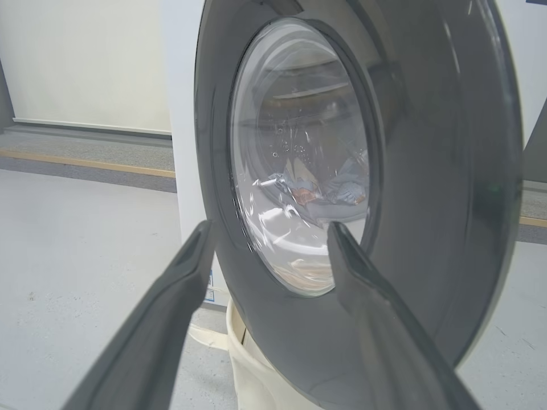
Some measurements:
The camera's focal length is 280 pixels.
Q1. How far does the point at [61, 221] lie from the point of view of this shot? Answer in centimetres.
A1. 107.0 cm.

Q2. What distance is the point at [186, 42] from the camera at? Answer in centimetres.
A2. 43.0 cm.

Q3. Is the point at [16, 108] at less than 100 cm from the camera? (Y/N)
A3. N.

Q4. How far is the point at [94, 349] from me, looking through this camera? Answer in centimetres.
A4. 61.3 cm.

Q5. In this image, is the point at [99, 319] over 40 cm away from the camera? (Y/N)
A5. Y.

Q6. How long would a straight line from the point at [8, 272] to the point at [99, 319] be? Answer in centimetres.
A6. 38.1 cm.

